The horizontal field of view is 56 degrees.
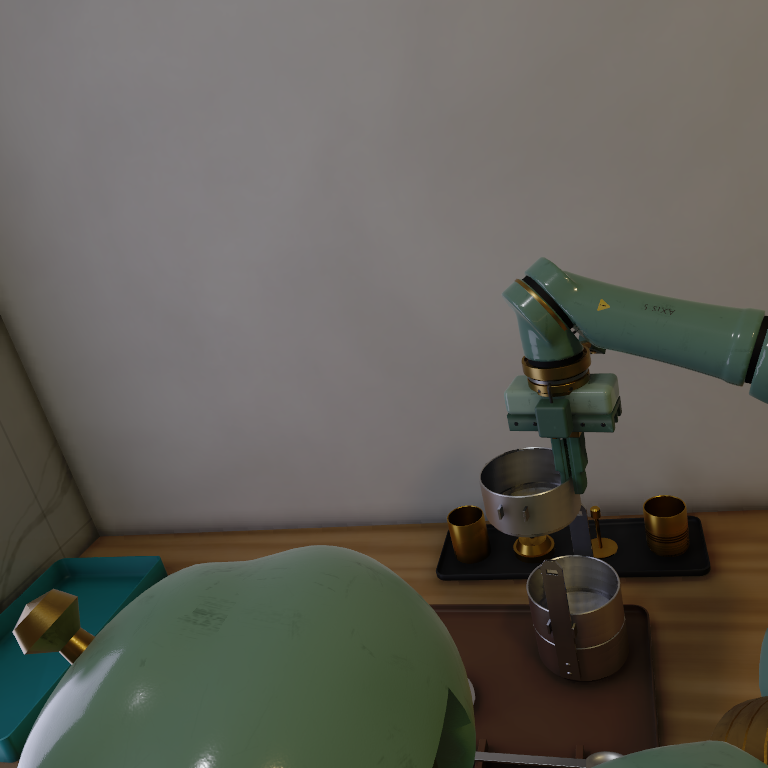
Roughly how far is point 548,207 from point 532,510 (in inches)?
17.22

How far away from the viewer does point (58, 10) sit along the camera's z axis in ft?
3.464

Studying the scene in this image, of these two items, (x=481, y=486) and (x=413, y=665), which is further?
(x=481, y=486)

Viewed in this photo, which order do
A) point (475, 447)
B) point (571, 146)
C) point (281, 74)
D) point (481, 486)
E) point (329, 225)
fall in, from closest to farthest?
point (481, 486), point (571, 146), point (281, 74), point (329, 225), point (475, 447)

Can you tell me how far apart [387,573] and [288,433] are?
1.010 metres

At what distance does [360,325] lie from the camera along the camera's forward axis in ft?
3.739

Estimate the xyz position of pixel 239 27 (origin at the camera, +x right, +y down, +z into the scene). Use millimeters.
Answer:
(-200, -493, 998)

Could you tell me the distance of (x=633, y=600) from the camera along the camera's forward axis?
0.971 meters

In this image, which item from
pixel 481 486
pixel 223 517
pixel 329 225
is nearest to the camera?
pixel 481 486

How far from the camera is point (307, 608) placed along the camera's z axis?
228mm

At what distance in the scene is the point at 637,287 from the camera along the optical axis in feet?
3.286

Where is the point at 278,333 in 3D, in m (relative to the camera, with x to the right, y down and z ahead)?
(-0.174, -0.083, 1.186)

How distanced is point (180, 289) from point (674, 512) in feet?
2.789

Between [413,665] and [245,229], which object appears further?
[245,229]

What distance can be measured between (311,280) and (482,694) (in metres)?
0.640

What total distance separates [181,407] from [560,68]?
834mm

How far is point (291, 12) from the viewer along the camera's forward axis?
3.187 ft

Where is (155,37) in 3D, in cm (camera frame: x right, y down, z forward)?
(-32.8, -49.7, 103.5)

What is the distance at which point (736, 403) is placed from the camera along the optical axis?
103.3cm

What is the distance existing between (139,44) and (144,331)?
1.499 feet

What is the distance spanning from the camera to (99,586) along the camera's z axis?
1.309m

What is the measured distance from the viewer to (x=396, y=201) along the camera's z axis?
1041 mm

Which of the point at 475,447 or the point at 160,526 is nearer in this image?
the point at 475,447
